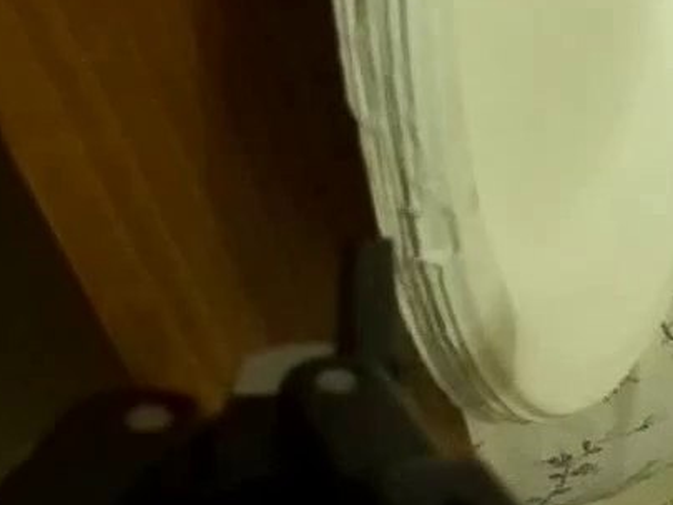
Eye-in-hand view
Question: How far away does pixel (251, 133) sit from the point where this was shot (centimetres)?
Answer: 21.7

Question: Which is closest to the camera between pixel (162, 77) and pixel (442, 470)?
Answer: pixel (442, 470)

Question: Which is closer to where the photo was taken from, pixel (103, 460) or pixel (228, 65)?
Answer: pixel (103, 460)

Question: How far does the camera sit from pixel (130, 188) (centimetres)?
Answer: 21.0

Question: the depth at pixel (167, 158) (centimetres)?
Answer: 21.1

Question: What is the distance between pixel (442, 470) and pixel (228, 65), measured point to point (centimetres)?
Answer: 11.8

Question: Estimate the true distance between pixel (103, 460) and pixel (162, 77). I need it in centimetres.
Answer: 10.2

